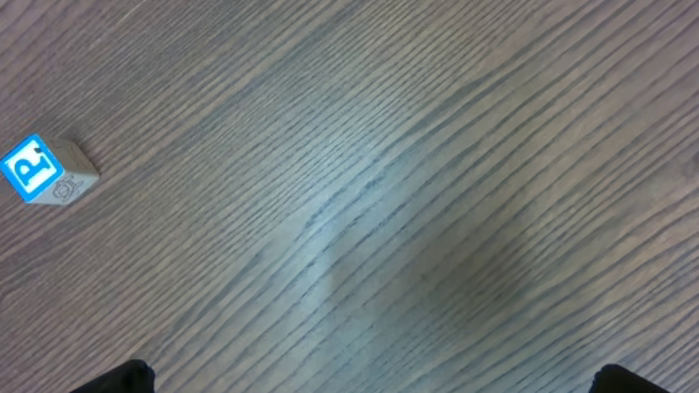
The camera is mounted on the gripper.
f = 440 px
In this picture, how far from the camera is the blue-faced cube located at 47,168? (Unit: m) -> 0.249
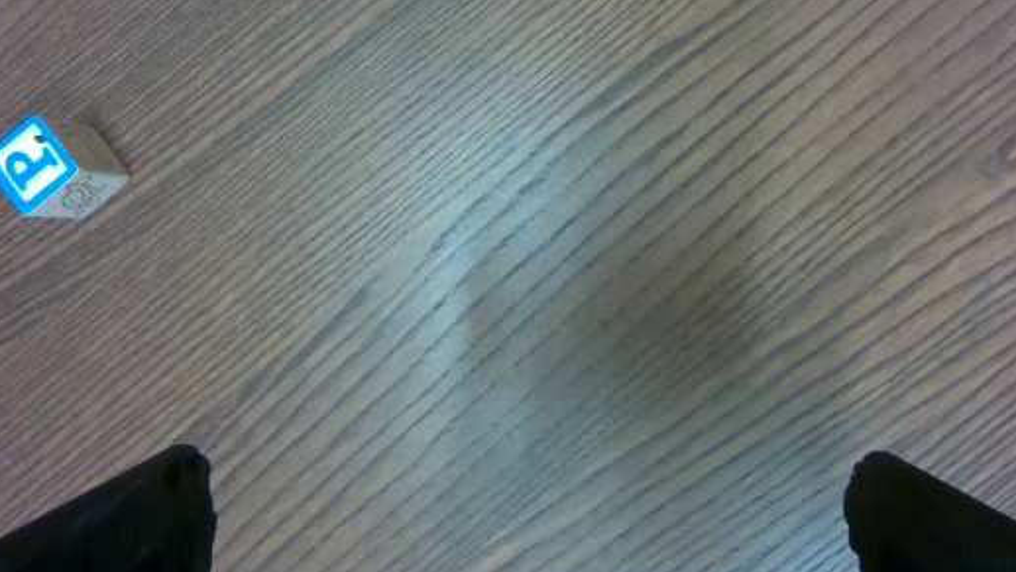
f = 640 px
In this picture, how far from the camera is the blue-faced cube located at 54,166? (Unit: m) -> 0.249
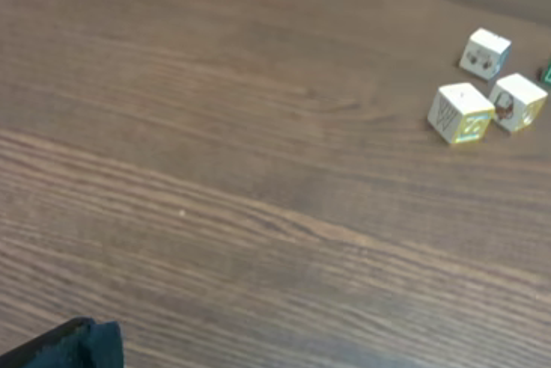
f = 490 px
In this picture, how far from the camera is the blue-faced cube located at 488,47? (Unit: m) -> 0.410
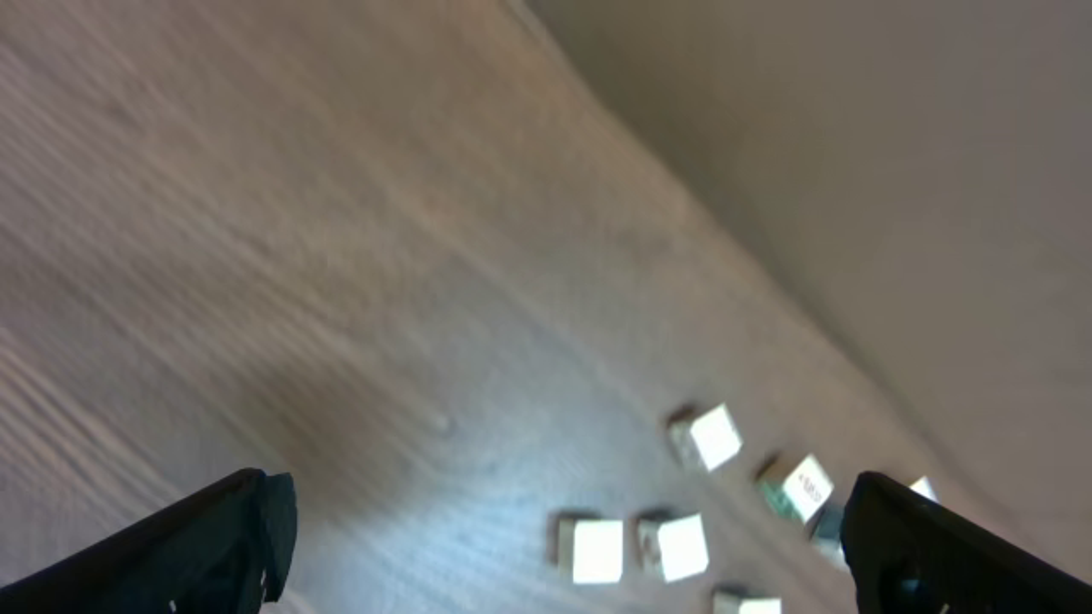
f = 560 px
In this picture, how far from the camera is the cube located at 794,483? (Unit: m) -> 0.380
